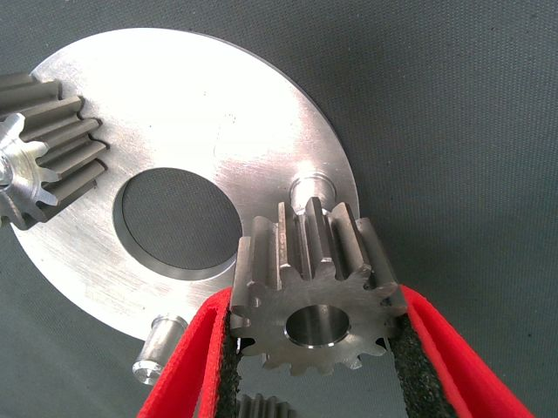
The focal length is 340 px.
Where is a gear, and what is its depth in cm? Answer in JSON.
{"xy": [49, 165], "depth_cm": 9.2}
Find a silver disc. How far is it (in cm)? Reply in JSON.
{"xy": [183, 100], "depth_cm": 10.7}
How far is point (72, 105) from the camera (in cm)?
10.3
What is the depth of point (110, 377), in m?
0.188
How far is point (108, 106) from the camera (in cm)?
10.9
